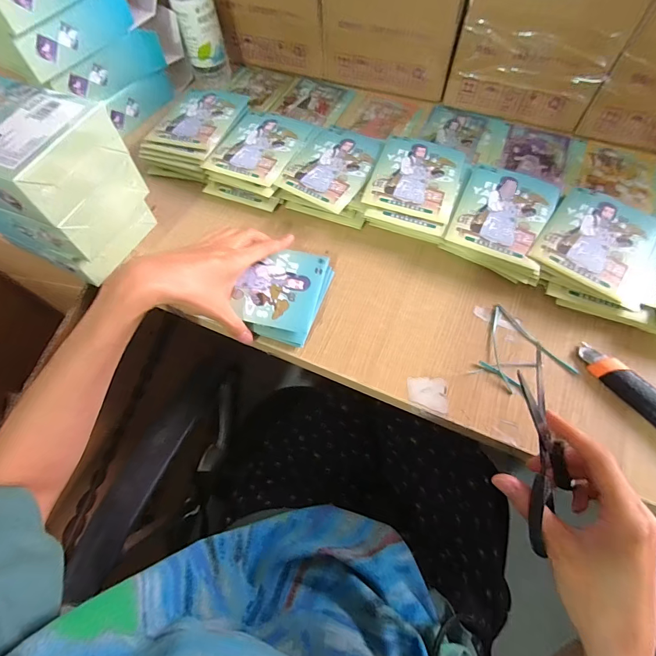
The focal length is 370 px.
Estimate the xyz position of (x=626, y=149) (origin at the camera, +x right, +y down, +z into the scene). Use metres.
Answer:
(0.436, -0.261, 0.539)

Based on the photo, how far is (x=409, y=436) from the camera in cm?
51.1

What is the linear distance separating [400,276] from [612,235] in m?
0.245

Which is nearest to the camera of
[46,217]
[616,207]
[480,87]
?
[46,217]

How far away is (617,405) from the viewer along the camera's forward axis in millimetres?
372

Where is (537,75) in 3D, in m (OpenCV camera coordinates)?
(0.296, -0.356, 0.522)

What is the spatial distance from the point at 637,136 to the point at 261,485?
735mm

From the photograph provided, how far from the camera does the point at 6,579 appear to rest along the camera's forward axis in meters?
0.267

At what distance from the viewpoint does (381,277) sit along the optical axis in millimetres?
453

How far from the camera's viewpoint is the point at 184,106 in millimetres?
562

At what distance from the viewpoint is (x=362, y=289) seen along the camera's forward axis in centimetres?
44.7

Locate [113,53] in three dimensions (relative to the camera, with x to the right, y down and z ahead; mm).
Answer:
(-304, -388, 523)

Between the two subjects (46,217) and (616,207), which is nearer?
(46,217)

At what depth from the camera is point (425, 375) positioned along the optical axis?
1.291ft

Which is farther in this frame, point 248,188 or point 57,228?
point 248,188

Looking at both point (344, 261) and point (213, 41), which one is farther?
point (213, 41)

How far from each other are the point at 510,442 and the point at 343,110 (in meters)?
0.551

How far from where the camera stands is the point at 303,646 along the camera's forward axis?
0.350 meters

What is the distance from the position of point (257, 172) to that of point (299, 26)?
28.2 cm

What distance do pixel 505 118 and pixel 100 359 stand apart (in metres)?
0.650

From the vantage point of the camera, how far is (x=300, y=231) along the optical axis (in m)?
0.491

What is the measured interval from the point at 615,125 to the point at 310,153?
436 millimetres

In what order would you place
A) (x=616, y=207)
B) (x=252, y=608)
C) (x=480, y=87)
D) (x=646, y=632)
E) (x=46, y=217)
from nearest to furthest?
(x=646, y=632), (x=46, y=217), (x=252, y=608), (x=616, y=207), (x=480, y=87)
